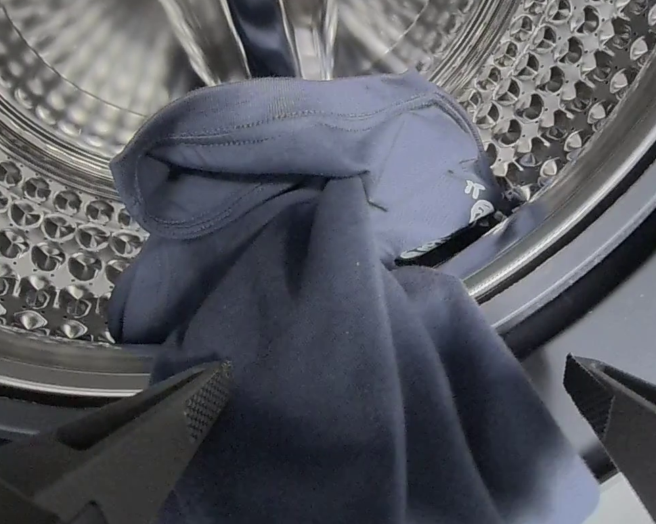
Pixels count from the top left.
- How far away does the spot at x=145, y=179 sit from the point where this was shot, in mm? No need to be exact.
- 138 mm
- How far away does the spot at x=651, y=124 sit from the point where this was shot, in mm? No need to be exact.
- 80 mm
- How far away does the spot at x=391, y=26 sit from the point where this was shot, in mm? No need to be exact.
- 251 mm
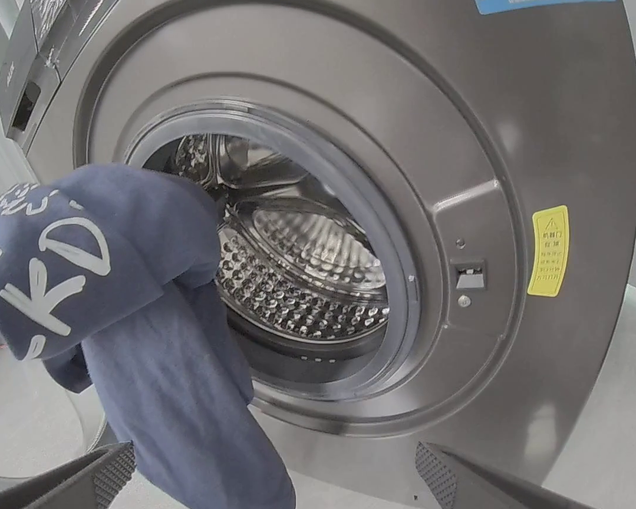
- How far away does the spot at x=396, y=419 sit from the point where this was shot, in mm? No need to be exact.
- 300 mm
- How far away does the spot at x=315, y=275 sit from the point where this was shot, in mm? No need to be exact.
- 590 mm
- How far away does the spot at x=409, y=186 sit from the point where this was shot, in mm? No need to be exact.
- 177 mm
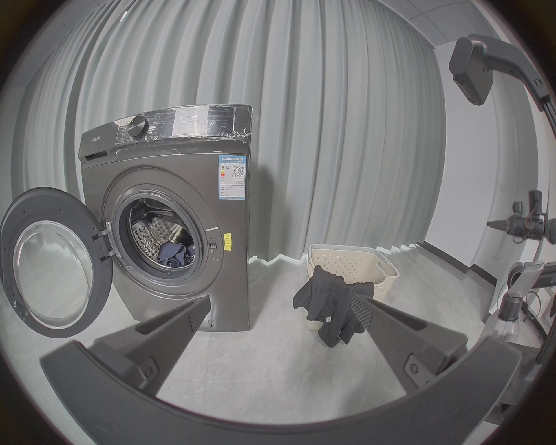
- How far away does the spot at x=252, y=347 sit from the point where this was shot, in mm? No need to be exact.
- 521 mm
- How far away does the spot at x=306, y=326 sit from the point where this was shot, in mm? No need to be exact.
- 628 mm
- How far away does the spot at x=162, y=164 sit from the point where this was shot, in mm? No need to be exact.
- 308 mm
